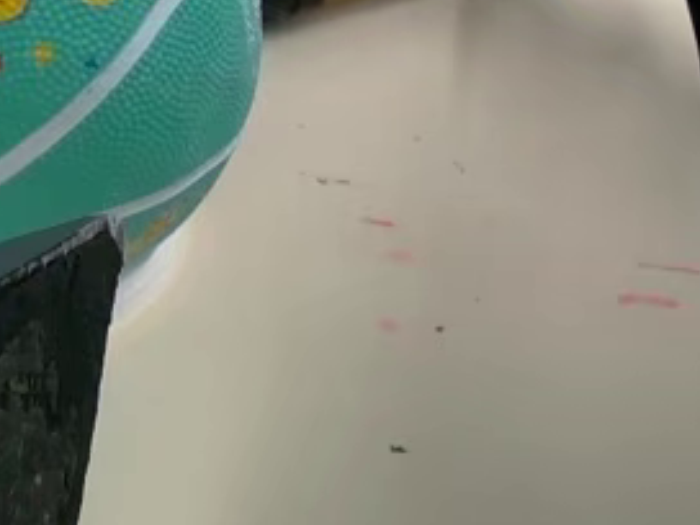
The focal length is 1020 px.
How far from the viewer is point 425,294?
32.9 centimetres

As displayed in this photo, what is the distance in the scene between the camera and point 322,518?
0.26 meters

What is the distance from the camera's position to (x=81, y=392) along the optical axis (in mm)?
92

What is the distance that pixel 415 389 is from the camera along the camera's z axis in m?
0.30

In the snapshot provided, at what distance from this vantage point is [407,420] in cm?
28.9

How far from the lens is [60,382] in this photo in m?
0.09

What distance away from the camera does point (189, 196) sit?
0.26 m

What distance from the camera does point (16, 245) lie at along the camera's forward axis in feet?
0.29

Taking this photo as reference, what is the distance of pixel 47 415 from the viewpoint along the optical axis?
0.08m

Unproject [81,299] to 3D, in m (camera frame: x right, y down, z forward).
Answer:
(-0.024, 0.003, 0.092)
